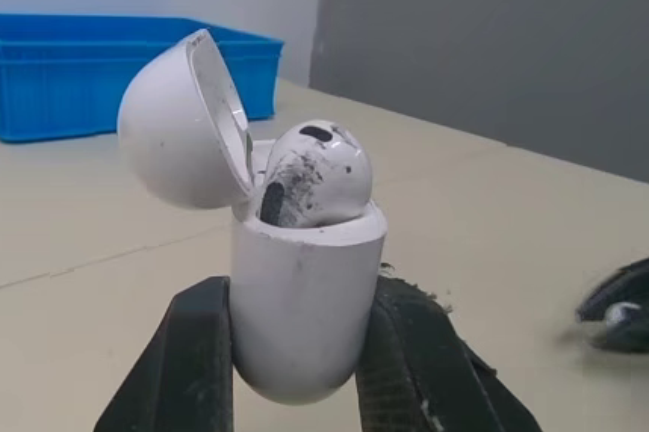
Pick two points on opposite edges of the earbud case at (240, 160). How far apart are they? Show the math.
Actual size ≈ 4.9 cm
Endpoints: (178, 43), (352, 372)
Size in pixels = √((352 − 178)² + (372 − 43)²) = 372 px
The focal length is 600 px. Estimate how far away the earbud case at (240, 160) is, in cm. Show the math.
Distance from the camera = focal length × actual size / size in pixels = 600 × 4.9 / 372 = 7.9 cm
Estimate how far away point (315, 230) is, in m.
0.073
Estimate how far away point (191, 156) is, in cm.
7.1
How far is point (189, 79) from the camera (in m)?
0.070
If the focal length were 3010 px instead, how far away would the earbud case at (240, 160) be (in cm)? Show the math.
Distance from the camera = focal length × actual size / size in pixels = 3010 × 4.9 / 372 = 39.6 cm
